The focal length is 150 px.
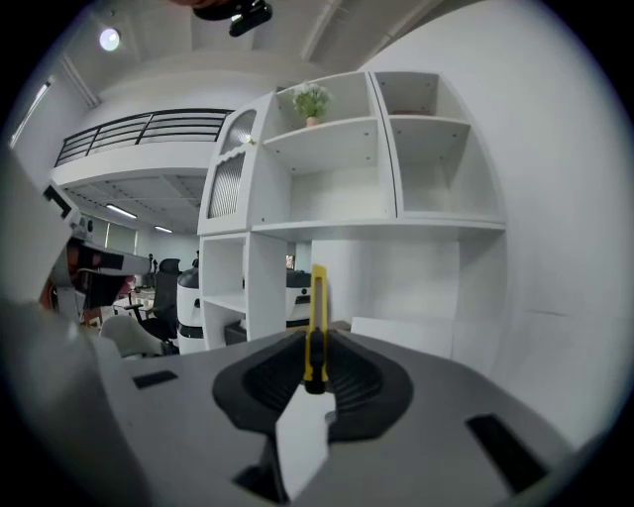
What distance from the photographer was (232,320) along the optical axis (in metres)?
0.644

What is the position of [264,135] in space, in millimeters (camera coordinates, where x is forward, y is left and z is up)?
(444, 195, 441)

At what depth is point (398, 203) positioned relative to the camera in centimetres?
29.9

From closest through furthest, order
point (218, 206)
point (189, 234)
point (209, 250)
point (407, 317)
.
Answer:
1. point (218, 206)
2. point (209, 250)
3. point (407, 317)
4. point (189, 234)

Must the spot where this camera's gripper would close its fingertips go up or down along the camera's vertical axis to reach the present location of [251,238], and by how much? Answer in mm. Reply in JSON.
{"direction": "up", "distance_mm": 106}

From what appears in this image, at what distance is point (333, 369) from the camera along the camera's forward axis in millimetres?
92

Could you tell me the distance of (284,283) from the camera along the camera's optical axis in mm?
623

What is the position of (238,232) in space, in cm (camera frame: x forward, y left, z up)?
(44.6, 25.7, 7.5)

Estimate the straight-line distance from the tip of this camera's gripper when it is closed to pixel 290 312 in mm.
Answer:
1213

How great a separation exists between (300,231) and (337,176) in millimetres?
340

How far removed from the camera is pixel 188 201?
2.486 metres

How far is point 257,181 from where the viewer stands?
1.450ft

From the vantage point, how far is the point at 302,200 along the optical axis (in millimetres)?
640

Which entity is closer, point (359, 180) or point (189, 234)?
point (359, 180)

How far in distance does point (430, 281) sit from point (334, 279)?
3.056 feet

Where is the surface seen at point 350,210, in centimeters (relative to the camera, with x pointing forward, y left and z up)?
(57.0, -12.6, 17.8)

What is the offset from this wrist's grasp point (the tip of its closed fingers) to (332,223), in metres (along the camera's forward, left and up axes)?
(0.240, -0.040, 0.129)

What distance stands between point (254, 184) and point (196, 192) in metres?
3.247

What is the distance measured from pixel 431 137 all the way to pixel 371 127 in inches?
7.78

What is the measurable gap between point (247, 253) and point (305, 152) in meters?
0.415

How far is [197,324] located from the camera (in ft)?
2.859

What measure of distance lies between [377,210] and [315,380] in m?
0.561

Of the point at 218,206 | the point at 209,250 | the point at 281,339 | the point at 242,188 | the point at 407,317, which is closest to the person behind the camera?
the point at 281,339

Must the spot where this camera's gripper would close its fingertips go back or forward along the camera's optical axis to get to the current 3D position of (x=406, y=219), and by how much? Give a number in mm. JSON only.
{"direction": "forward", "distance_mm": 185}

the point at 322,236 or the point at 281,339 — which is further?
the point at 322,236

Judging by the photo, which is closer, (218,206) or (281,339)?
(281,339)

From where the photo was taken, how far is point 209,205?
0.502 meters
